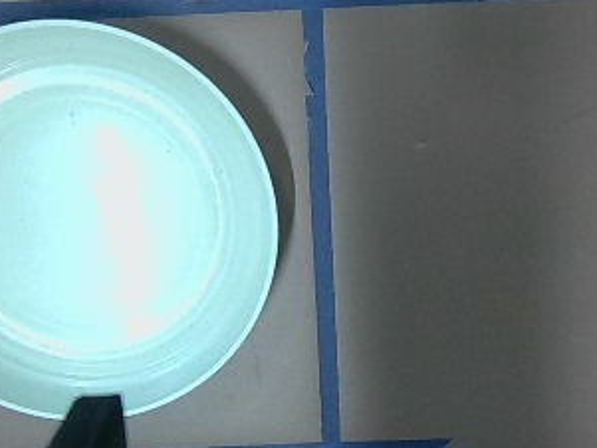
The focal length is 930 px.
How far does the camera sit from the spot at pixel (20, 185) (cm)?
46
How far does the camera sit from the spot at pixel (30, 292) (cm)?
47
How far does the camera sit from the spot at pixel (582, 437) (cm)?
49
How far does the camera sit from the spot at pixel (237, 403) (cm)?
49
